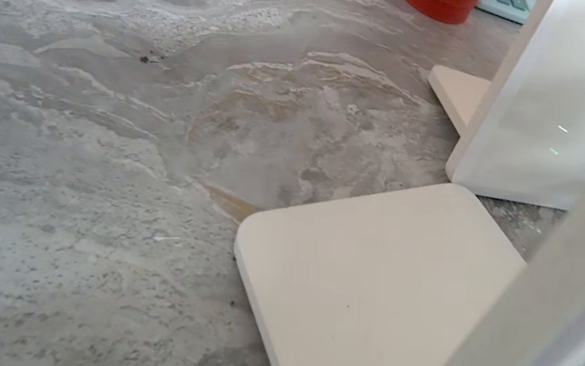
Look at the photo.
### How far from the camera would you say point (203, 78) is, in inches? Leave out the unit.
10.1

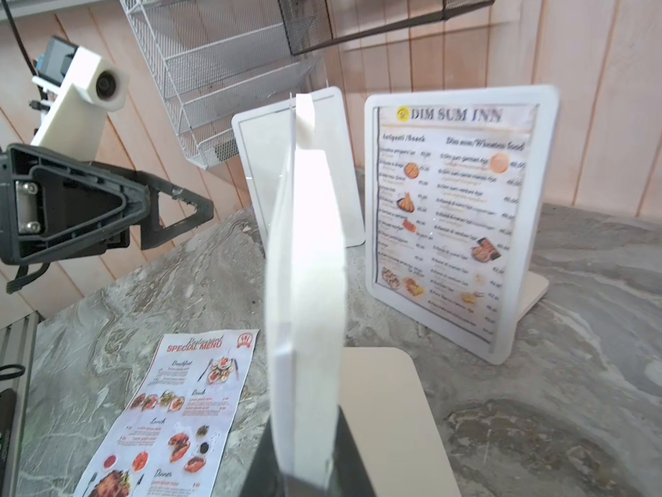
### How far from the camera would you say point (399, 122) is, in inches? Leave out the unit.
11.9

